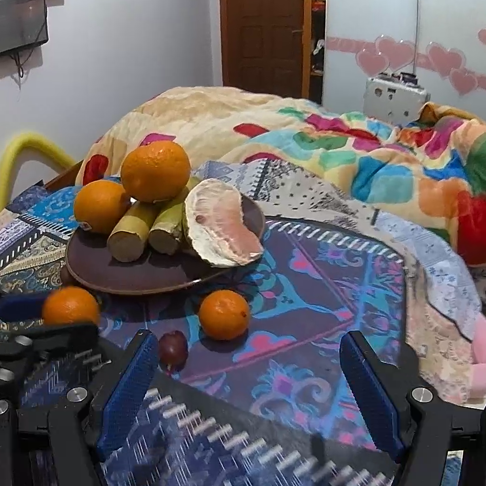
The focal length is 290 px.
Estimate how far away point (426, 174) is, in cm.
49.6
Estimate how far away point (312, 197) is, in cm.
43.1
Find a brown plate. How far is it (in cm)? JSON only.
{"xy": [142, 275], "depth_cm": 23.3}
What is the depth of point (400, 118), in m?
1.324
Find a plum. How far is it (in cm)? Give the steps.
Position in the image: (173, 349)
Edge pixels: (170, 331), (177, 372)
Size in the image = √((177 − 170)² + (372 − 331)²) = 42 px
True size ≈ 2.6 cm
Depth = focal length × true size ÷ size in the image = 290 × 2.6 ÷ 42 = 18.0 cm
